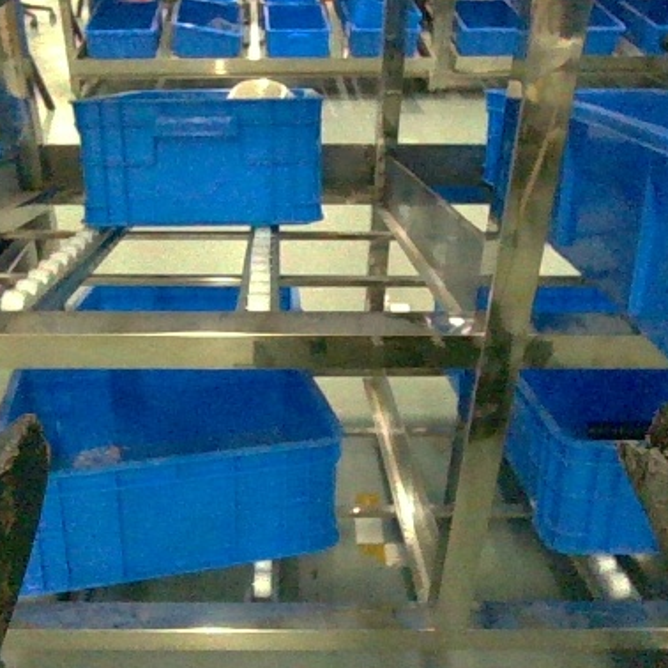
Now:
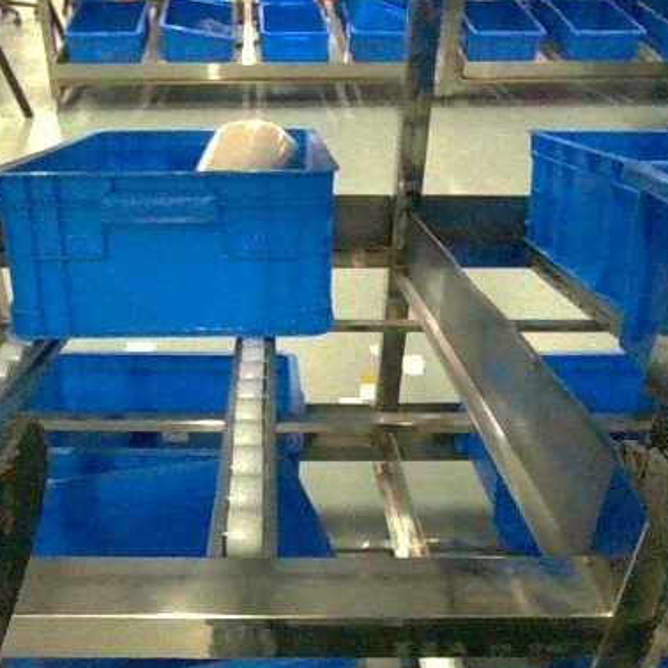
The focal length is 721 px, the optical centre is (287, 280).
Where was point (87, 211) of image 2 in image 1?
[142, 129]
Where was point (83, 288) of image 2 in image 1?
[138, 188]
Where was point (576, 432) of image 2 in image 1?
[479, 250]
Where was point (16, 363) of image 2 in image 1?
[89, 243]
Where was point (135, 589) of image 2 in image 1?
[191, 329]
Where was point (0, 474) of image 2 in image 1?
on the gripper
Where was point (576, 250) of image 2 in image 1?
hidden
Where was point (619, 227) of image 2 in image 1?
hidden
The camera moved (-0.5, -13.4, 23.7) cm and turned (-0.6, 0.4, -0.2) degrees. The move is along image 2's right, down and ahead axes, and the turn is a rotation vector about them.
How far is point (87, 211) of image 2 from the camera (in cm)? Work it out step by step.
Same point in image 1: (142, 129)
Lens distortion: small
With the camera's turn undone = (142, 129) rotated by (0.6, -0.4, 0.2) degrees = (137, 120)
Disparity in y = 120 - 211 = -91 px
Pixels from centre = 120 - 280 = -160 px
Depth = (focal length * move down - pixels from centre * move ahead) / disparity = (721 * (-13.4) - (-160) * 23.7) / (-91) = (-9661.4 - (-3792)) / (-91) = -5869.4 / (-91) = 64.5 cm
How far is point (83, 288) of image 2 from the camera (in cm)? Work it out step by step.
Same point in image 1: (138, 188)
Lens distortion: small
With the camera's turn undone = (138, 188) rotated by (0.6, -0.4, 0.2) degrees = (133, 180)
Disparity in y = 180 - 288 = -108 px
Pixels from centre = 180 - 280 = -100 px
Depth = (focal length * move down - pixels from centre * move ahead) / disparity = (721 * (-13.4) - (-100) * 23.7) / (-108) = (-9661.4 - (-2370)) / (-108) = -7291.4 / (-108) = 67.5 cm
